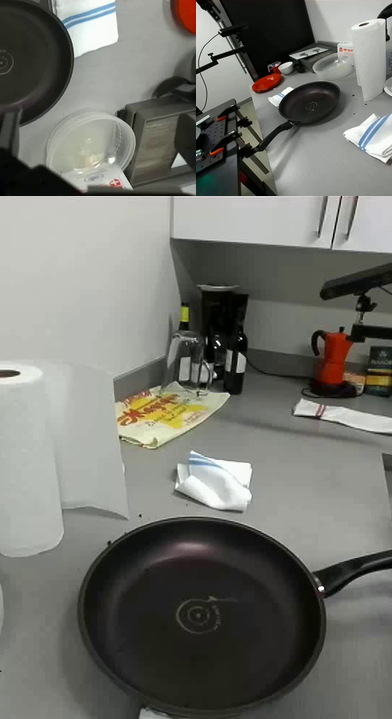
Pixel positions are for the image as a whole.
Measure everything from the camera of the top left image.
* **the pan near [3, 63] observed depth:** 0.62 m
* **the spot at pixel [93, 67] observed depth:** 0.73 m
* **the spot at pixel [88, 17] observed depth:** 0.63 m
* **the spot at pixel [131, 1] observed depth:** 0.68 m
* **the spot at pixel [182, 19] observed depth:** 0.73 m
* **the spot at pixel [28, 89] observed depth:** 0.67 m
